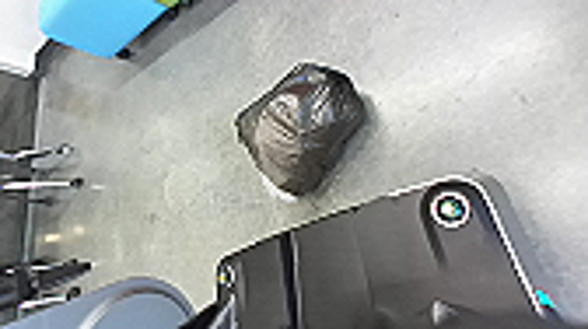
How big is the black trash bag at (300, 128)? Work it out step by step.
Real size ≈ 33.6 cm
Edge pixels: (260, 169), (349, 80)
Apparent size = √((349 − 260)² + (169 − 80)²) = 126 px
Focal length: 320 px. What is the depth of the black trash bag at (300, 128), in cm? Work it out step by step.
Depth = focal length × real size ÷ apparent size = 320 × 33.6 ÷ 126 = 85.3 cm
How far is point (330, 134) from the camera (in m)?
0.818
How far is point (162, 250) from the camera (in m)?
1.409
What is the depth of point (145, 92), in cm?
169.3
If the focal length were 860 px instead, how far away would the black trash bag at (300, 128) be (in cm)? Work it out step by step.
Depth = focal length × real size ÷ apparent size = 860 × 33.6 ÷ 126 = 229.3 cm
